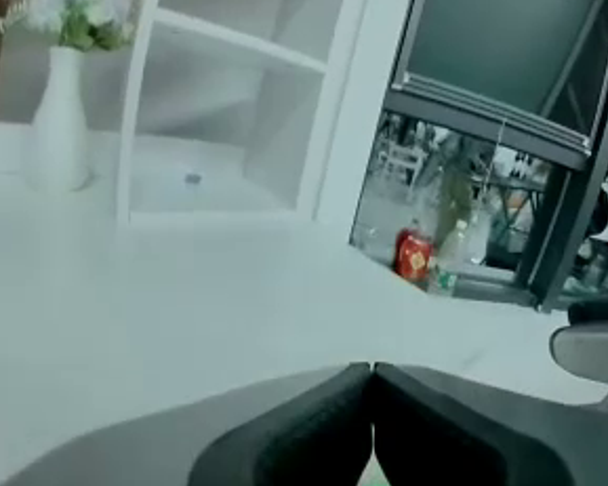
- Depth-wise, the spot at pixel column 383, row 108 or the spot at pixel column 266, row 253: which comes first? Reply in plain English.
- Of the spot at pixel column 266, row 253 and the spot at pixel column 383, row 108, the one nearer the lens is the spot at pixel column 266, row 253.
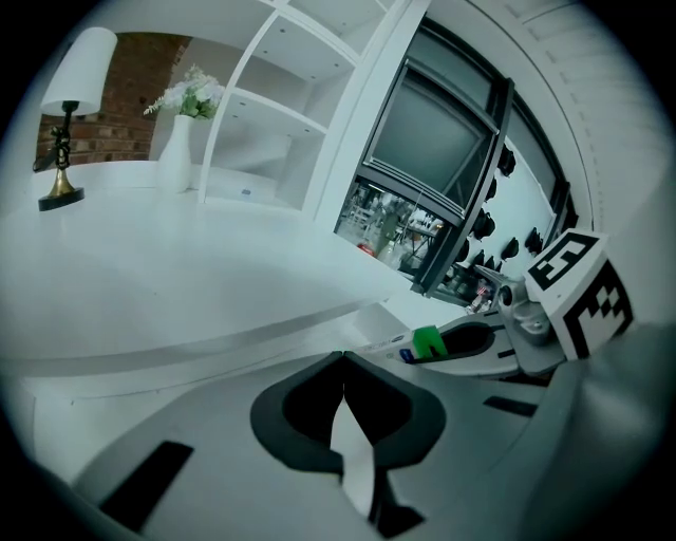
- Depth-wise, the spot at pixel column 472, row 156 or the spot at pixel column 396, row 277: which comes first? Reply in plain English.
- Of the spot at pixel column 396, row 277 and the spot at pixel column 472, row 156, the one nearer the lens is the spot at pixel column 396, row 277.
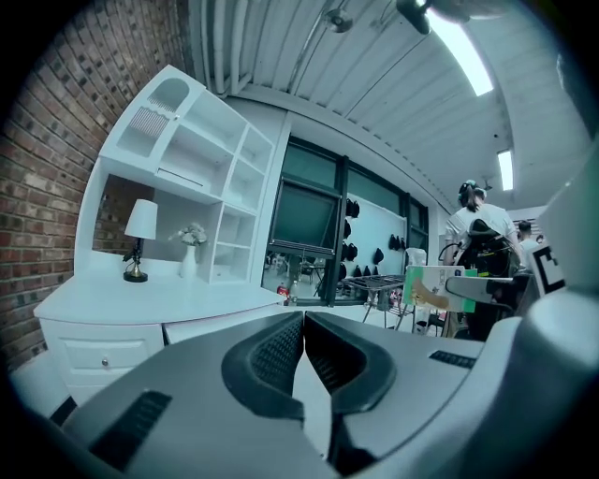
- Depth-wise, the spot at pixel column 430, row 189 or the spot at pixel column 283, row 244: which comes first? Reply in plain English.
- Of the spot at pixel column 283, row 244 and the spot at pixel column 430, row 189, the one nearer the lens is the spot at pixel column 283, row 244.
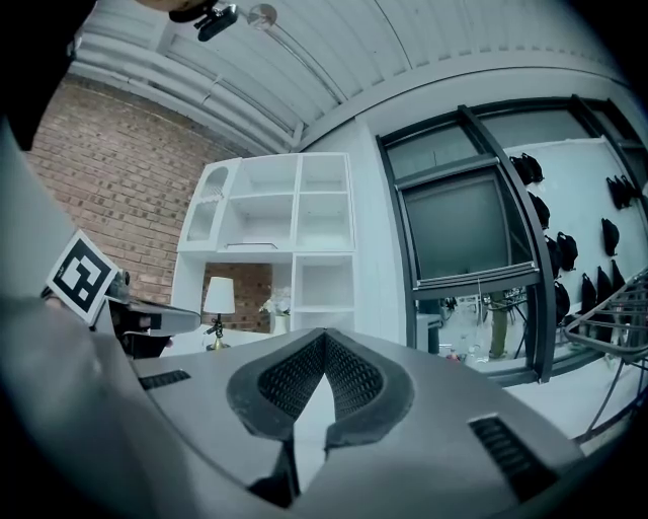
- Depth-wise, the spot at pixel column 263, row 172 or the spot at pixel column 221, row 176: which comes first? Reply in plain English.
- Of the spot at pixel column 221, row 176 and the spot at pixel column 263, row 172, the one nearer the lens is the spot at pixel column 221, row 176.
